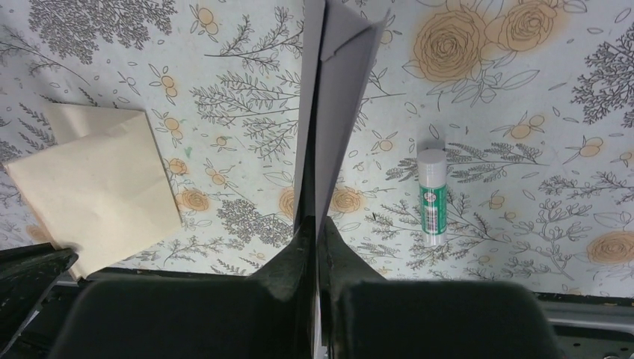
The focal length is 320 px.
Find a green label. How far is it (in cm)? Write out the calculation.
Location: (432, 196)
Edge pixels: (421, 210), (445, 210)
Apparent size = 445 - 421 = 24 px
Physical size ≈ 1.8 cm
Depth = focal length × physical size / apparent size = 320 × 1.8 / 24 = 24.0 cm
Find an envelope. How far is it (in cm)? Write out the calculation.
Location: (93, 186)
Edge pixels: (57, 104), (132, 254)
Apparent size = √((132 - 57)² + (254 - 104)²) = 168 px
Physical size ≈ 14.5 cm
Depth = focal length × physical size / apparent size = 320 × 14.5 / 168 = 27.6 cm
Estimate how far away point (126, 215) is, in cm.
28.2
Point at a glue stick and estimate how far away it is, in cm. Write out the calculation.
Location: (432, 157)
Edge pixels: (419, 197), (445, 197)
Apparent size = 445 - 419 = 26 px
Physical size ≈ 1.8 cm
Depth = focal length × physical size / apparent size = 320 × 1.8 / 26 = 22.2 cm
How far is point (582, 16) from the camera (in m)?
0.17
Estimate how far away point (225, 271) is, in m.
0.38
